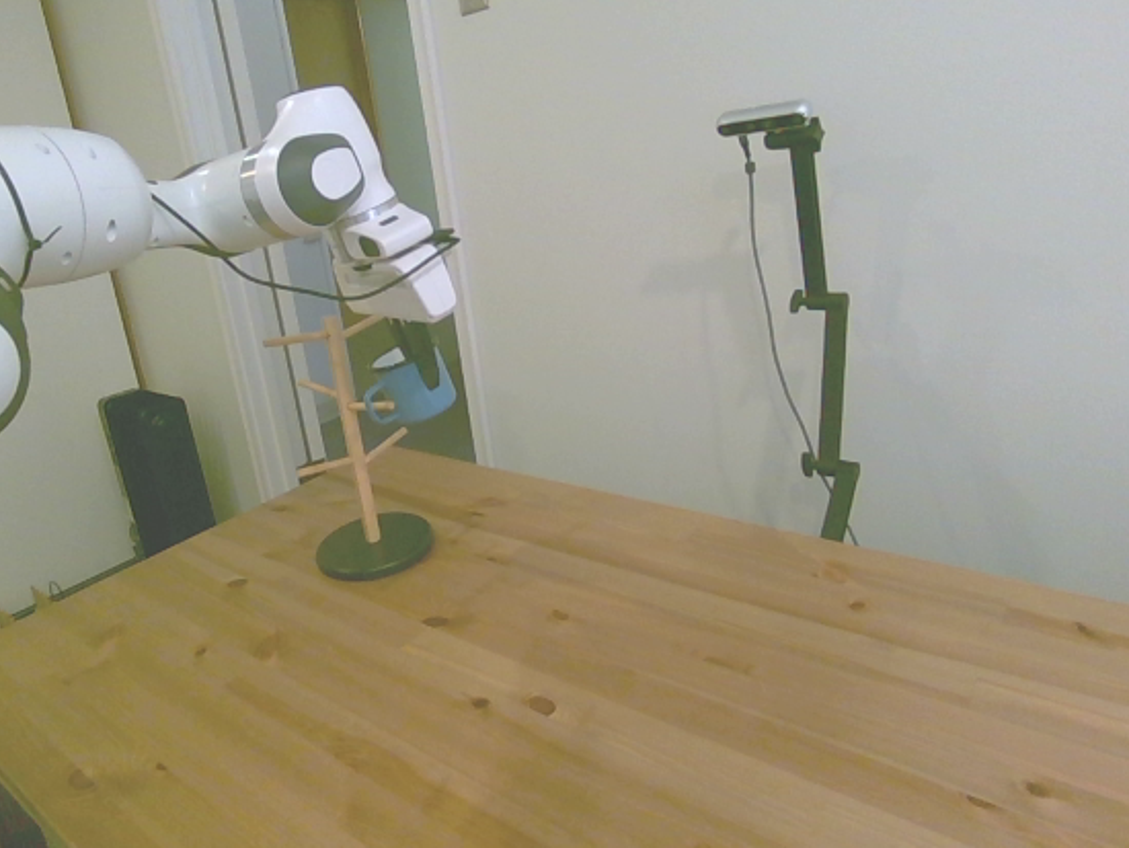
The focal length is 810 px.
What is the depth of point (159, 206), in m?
0.73
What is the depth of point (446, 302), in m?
0.83
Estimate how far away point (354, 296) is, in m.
0.96
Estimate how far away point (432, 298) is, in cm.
82.2
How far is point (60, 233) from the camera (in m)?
0.53
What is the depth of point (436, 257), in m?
0.83
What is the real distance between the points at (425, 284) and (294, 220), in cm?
14.4
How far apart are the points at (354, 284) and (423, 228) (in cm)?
15.6
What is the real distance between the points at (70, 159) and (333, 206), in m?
0.26
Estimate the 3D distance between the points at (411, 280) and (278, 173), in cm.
16.4
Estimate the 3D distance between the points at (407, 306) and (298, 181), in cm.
18.4
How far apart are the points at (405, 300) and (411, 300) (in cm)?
1.4
